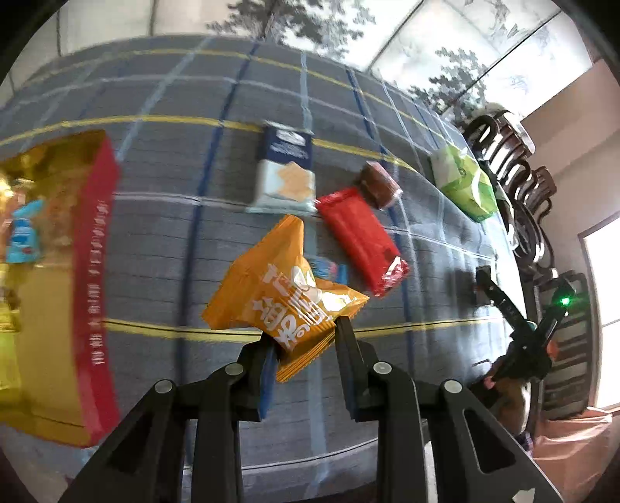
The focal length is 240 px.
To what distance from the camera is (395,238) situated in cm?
26.1

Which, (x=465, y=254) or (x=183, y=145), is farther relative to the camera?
(x=465, y=254)

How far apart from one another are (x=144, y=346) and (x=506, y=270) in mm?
603

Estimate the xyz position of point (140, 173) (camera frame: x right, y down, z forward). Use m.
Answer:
(-0.159, -0.085, 0.173)

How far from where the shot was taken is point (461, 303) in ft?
0.918

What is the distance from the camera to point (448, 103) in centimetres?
91.3

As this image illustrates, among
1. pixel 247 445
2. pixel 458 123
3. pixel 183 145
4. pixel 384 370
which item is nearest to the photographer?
pixel 384 370

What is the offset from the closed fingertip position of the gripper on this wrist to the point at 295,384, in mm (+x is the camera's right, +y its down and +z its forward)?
(-11, 60, 40)

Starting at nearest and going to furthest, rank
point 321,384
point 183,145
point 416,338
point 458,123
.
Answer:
point 321,384 < point 183,145 < point 416,338 < point 458,123

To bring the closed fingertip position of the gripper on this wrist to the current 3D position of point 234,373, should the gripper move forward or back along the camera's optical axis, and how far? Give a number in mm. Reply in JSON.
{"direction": "back", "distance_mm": 57}

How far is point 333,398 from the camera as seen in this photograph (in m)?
0.178

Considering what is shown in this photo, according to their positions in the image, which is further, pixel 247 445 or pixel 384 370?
pixel 247 445

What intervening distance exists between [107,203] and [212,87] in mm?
214

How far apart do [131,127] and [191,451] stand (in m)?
0.319

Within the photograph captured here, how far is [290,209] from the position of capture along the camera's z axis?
0.688 feet

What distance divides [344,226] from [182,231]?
14.7cm

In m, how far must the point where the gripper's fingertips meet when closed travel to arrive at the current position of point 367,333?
0.101

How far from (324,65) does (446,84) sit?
3.058 feet

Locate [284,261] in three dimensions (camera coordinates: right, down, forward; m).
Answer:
(-0.010, -0.001, 0.098)

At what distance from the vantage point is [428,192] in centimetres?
30.9

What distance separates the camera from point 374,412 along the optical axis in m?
0.063

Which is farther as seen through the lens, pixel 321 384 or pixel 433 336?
pixel 433 336

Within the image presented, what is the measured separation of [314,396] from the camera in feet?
0.566

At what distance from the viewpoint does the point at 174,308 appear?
155 mm

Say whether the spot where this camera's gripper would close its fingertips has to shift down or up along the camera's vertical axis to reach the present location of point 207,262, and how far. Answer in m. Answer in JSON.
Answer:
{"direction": "up", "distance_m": 0.035}

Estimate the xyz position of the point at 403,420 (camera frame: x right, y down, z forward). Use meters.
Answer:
(0.026, 0.042, 0.050)

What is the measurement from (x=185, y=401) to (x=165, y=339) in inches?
4.18
